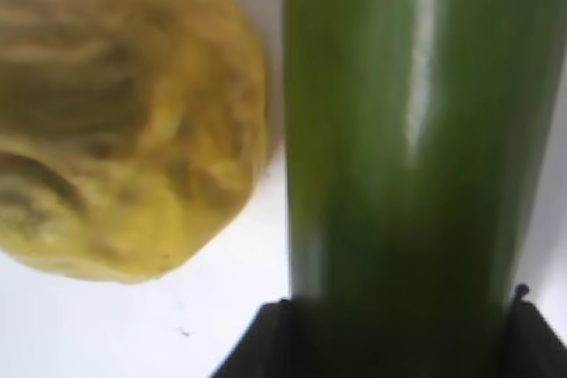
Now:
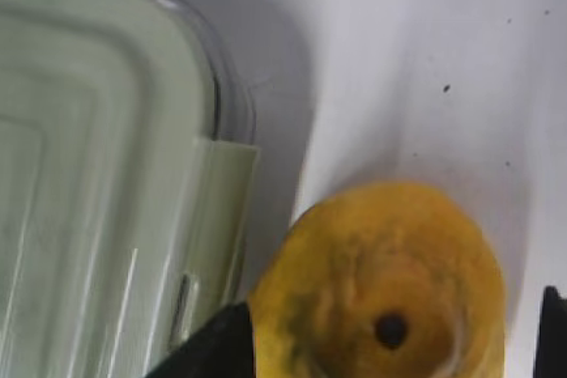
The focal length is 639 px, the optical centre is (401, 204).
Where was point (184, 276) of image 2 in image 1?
out of view
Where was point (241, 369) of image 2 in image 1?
on the gripper
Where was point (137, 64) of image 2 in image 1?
out of view
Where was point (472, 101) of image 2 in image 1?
out of view
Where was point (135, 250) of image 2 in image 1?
out of view
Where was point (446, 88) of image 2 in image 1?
out of view
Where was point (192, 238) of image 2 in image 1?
out of view
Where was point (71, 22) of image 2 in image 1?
out of view
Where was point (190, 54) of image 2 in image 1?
out of view
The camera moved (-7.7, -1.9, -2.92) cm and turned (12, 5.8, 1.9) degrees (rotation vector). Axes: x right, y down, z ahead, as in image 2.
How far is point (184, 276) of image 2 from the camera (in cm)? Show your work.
Same point in image 1: out of view, so can't triangulate
Depth ≈ 14.9 cm
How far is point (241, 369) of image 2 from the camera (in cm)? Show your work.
Same point in image 1: it moves with the camera, so can't triangulate
Depth ≈ 10.7 cm
